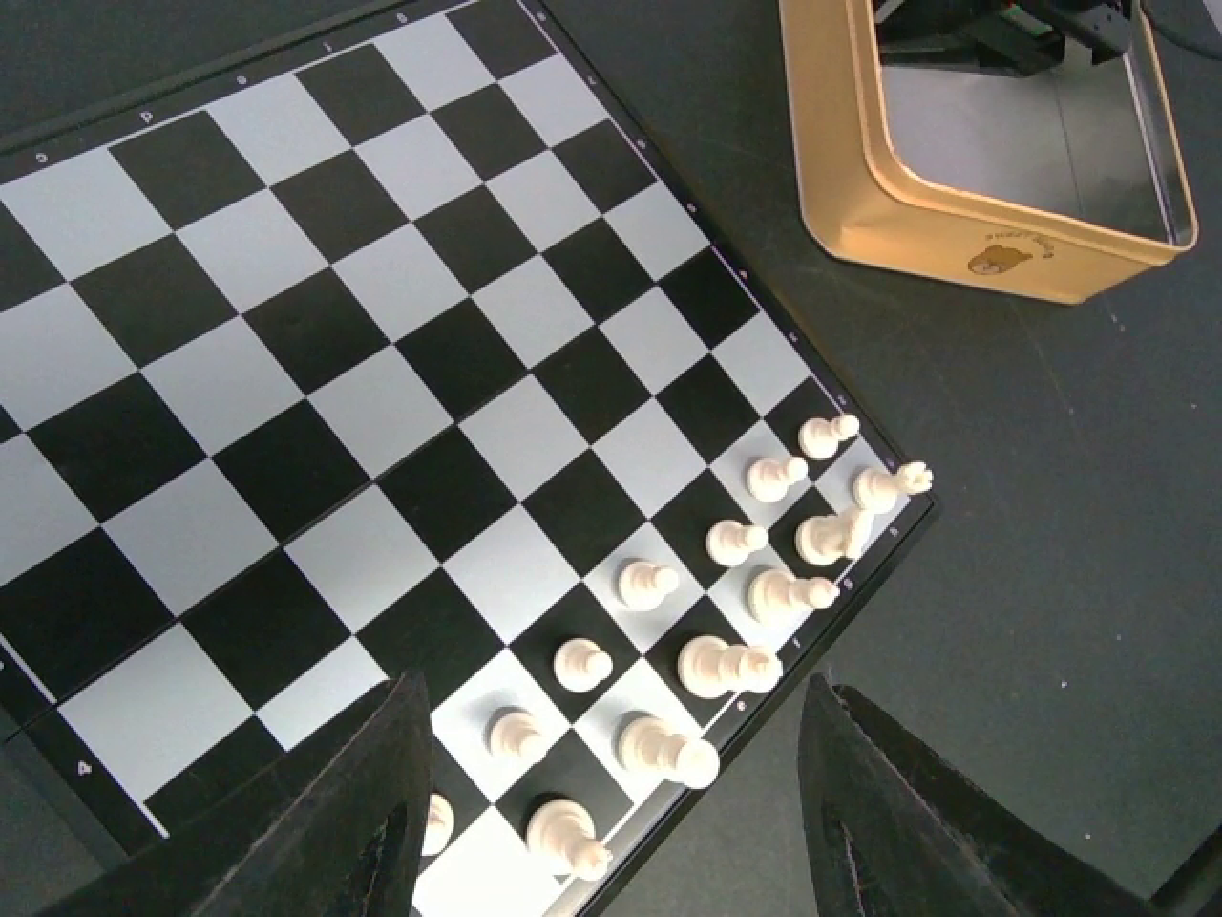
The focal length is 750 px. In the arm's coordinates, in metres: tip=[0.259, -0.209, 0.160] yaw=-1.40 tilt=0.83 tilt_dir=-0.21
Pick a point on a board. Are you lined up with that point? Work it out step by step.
Board: pixel (346, 383)
Spot straight below the gripper: (444, 707)
Gap right in the image ≈ -0.038 m
Gap up in the image ≈ 0.094 m
Image right, in the arm's axes = (cos(yaw), sin(yaw)) = (cos(-1.40), sin(-1.40)) = (0.170, -0.985)
Image up, in the arm's axes = (-sin(yaw), cos(yaw)) = (0.985, 0.170)
Move = gap right · image right + gap up · image up = -0.038 · (0.170, -0.985) + 0.094 · (0.985, 0.170) = (0.086, 0.053) m
New position = tip + move = (0.259, -0.209) + (0.086, 0.053) = (0.345, -0.156) m
Distance to move = √(0.086² + 0.053²) = 0.101 m
Lined up (within 0.02 m)? 0.101 ≥ 0.02, so no
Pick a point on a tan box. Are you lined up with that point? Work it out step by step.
Tan box: pixel (898, 230)
Spot straight below the gripper: (444, 707)
Gap right in the image ≈ 0.166 m
Gap up in the image ≈ 0.188 m
Image right, in the arm's axes = (cos(yaw), sin(yaw)) = (cos(-1.40), sin(-1.40)) = (0.170, -0.985)
Image up, in the arm's axes = (-sin(yaw), cos(yaw)) = (0.985, 0.170)
Move = gap right · image right + gap up · image up = 0.166 · (0.170, -0.985) + 0.188 · (0.985, 0.170) = (0.213, -0.132) m
New position = tip + move = (0.259, -0.209) + (0.213, -0.132) = (0.472, -0.341) m
Distance to move = √(0.213² + (-0.132)²) = 0.251 m
Lined up (within 0.02 m)? 0.251 ≥ 0.02, so no
